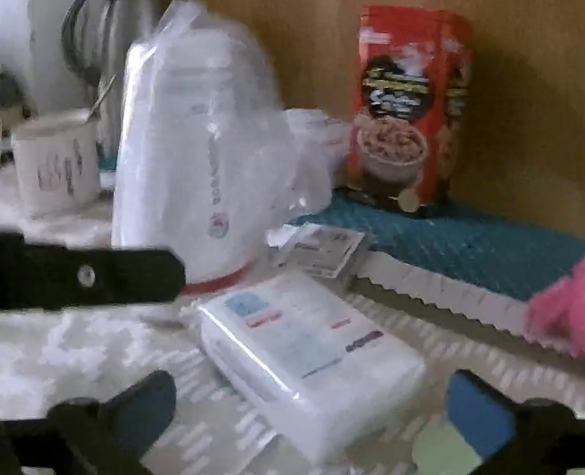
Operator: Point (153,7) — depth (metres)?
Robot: about 0.532 m
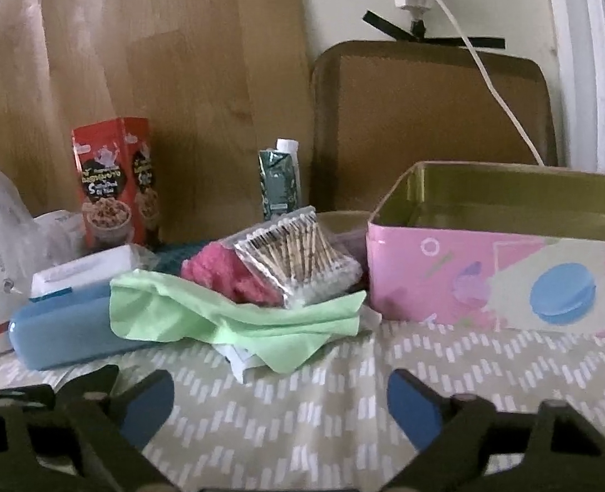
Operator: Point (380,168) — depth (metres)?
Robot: about 0.558 m
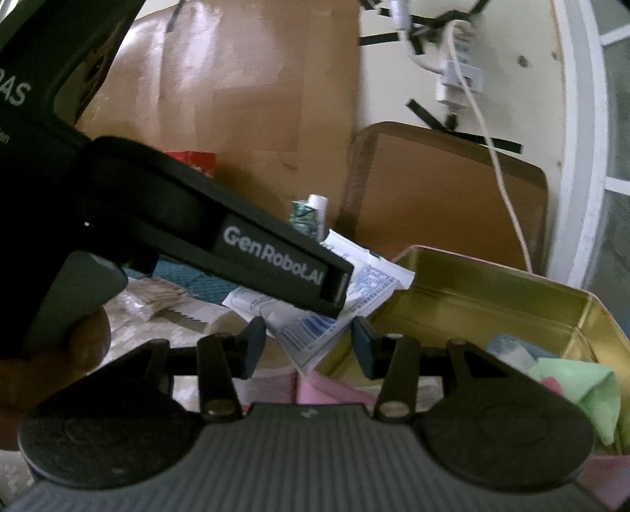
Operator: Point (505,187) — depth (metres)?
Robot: about 0.380 m
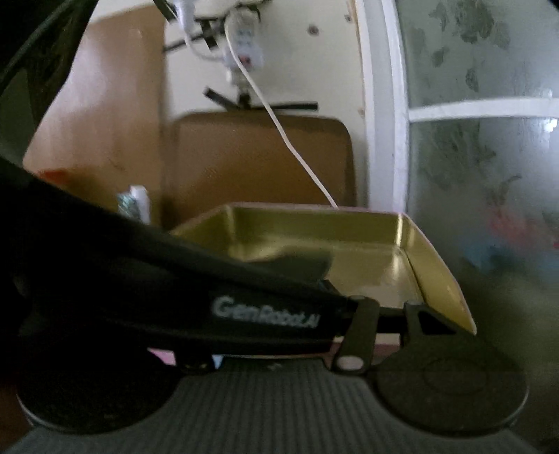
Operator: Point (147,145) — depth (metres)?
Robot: about 0.444 m
